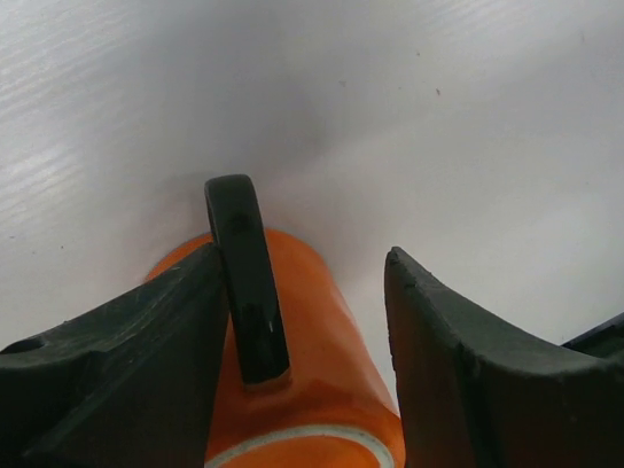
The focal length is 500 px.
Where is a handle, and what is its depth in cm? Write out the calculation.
Location: (238, 239)
Opposite edges: (226, 175), (268, 380)
Size in the image = √((268 − 226)² + (380 − 175)²) = 209 px
Actual size ≈ 5.6 cm
Distance = focal length × actual size ÷ size in the image = 500 × 5.6 ÷ 209 = 13.4 cm
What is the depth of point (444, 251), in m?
0.231
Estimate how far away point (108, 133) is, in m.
0.161
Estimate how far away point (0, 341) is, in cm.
18.4
